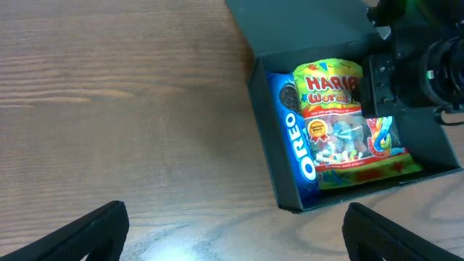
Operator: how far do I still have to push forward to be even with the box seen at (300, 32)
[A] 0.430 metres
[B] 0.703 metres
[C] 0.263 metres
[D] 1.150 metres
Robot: C
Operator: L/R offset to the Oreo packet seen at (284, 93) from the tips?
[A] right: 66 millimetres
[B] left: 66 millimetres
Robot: A
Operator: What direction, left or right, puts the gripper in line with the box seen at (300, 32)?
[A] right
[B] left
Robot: A
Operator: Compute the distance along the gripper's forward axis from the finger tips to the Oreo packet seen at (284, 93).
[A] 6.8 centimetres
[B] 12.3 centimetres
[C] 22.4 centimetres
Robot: C
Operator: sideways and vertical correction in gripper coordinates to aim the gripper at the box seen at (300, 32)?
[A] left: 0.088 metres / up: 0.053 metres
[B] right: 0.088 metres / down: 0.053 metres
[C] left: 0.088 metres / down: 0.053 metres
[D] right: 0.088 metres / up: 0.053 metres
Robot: D
